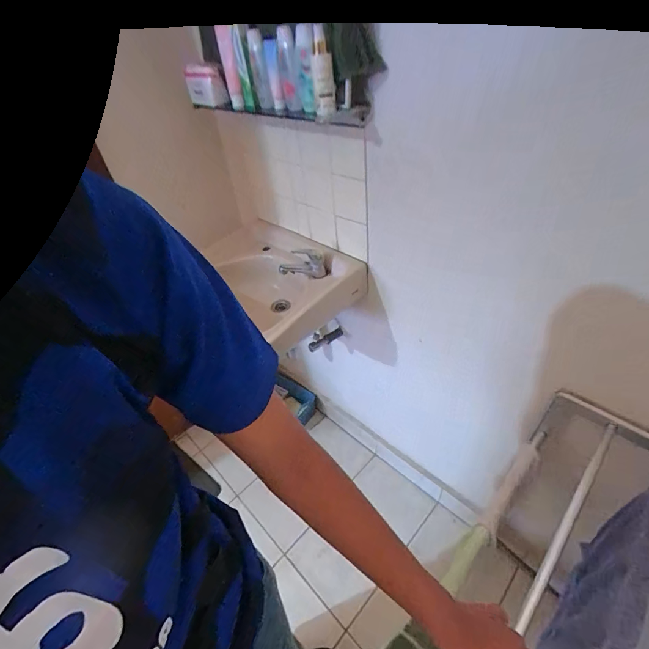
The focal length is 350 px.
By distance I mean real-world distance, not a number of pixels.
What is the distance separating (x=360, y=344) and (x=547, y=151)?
898 mm

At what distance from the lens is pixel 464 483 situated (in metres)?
1.192

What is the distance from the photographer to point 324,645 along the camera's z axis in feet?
3.463

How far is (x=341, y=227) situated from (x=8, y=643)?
2.905 ft

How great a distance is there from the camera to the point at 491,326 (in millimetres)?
892

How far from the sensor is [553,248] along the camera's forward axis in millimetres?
589

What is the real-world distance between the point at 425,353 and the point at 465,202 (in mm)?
516

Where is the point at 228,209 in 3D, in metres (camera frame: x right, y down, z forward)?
(-0.354, -0.424, 1.311)

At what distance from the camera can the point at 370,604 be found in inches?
43.72

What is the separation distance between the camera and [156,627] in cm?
22.8

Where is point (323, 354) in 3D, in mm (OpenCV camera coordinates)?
(-4, 116, 1386)

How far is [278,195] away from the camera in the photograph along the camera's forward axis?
3.598 feet

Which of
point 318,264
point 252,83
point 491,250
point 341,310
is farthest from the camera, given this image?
point 341,310

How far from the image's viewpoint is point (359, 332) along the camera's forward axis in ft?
3.763

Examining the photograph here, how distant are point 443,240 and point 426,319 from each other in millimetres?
264

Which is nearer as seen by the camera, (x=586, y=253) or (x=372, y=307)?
(x=586, y=253)

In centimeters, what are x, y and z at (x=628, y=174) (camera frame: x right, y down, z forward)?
(32.3, -15.9, 37.7)

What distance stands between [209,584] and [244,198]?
1143mm

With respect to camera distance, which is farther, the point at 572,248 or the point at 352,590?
the point at 352,590

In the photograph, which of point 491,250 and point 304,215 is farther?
point 304,215

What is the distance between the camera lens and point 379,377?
1245 mm

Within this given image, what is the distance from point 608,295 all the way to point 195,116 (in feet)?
4.183

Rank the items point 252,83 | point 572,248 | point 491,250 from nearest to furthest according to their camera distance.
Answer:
point 572,248, point 491,250, point 252,83
